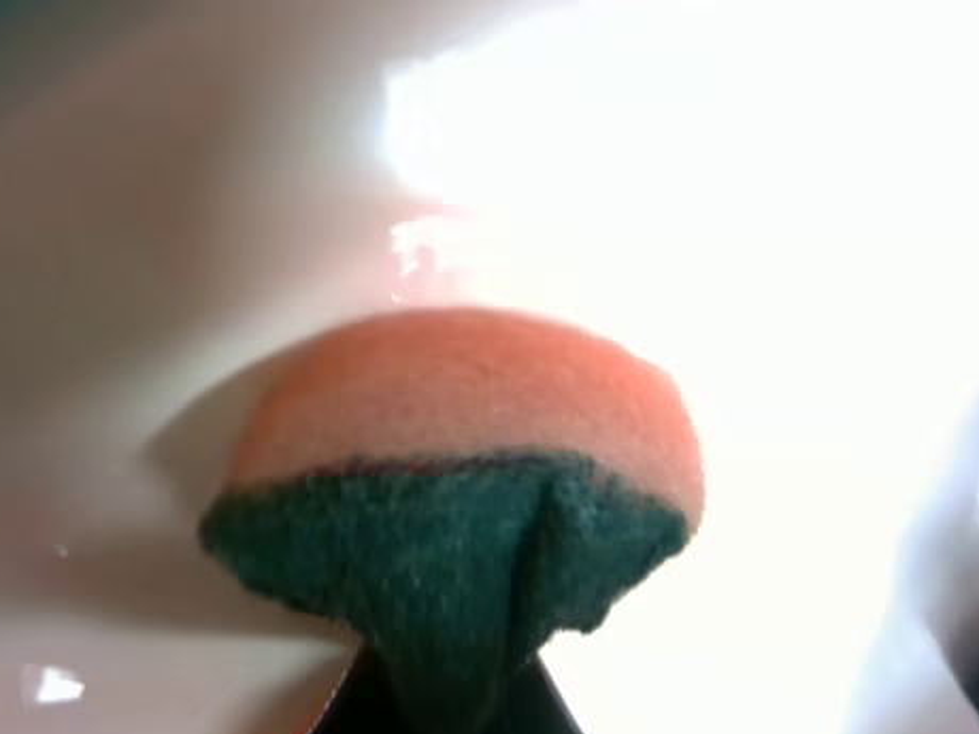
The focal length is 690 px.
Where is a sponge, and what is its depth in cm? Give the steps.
Pixel: (496, 449)
Edges: (313, 343), (600, 622)
Size in the image = sqrt((600 - 313)**2 + (622 - 343)**2) = 400 px
Physical size ~ 5.4 cm
Distance from the camera = focal length * physical size / size in the image = 690 * 5.4 / 400 = 9.3 cm
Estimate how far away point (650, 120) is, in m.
0.083
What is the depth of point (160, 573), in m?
0.090
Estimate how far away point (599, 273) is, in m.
0.088
